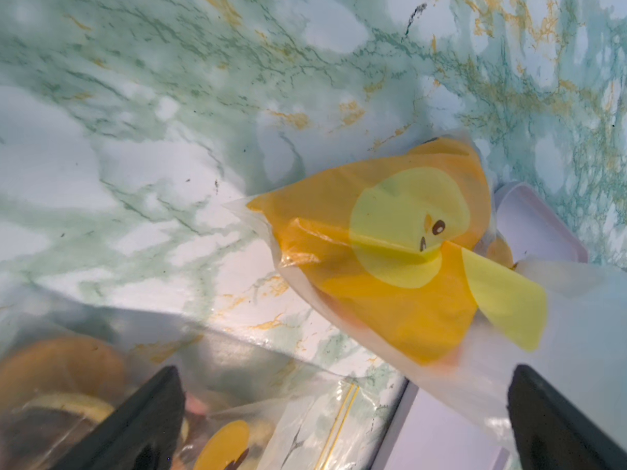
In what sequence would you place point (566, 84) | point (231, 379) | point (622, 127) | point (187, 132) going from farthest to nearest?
point (622, 127) > point (566, 84) > point (231, 379) > point (187, 132)

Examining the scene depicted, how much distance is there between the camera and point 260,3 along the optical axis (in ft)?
0.469

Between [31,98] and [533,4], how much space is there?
12.17 inches

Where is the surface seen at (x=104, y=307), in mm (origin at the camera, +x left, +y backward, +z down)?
(84, -153, 26)

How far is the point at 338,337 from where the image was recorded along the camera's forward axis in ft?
0.773

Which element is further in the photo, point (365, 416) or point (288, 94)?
point (365, 416)

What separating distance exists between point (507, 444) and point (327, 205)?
0.411ft

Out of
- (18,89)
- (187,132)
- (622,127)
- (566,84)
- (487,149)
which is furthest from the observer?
(622,127)

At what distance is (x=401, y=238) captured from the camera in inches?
5.71

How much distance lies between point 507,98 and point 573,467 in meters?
0.252

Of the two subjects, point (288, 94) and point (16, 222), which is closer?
point (16, 222)

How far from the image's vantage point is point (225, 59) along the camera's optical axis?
0.143m

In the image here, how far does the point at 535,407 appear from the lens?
0.278 ft

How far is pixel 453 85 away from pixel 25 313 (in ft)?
0.804

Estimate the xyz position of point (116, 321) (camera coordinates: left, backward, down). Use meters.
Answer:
(0.081, -0.157, 0.032)

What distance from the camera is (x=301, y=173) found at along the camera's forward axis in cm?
18.0

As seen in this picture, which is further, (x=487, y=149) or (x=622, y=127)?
(x=622, y=127)

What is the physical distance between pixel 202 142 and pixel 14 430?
0.368 ft

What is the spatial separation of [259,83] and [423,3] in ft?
0.367

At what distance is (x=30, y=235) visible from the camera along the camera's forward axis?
13.2 centimetres

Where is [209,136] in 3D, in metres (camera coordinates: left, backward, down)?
(0.044, -0.150, -0.041)

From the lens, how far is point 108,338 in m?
0.158

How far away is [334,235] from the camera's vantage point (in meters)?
0.140
